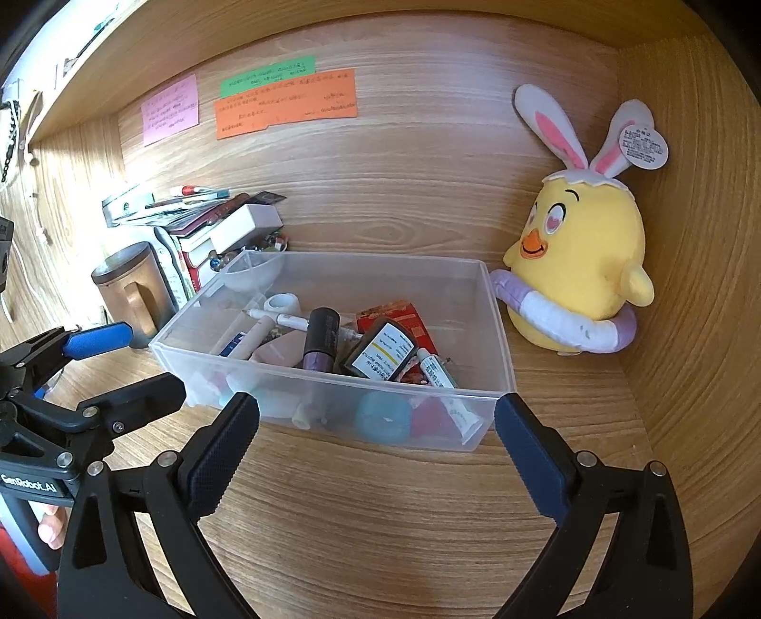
Query: Looking at this image, is the yellow plush chick seen at column 580, row 248 placed to the right or the left of the dark cap seen at column 323, row 319? Answer in JSON.
Result: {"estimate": "right"}
Query: I'm curious, is the dark cap seen at column 323, row 319 wider than 0.05 m? Answer in JSON.
Result: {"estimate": false}
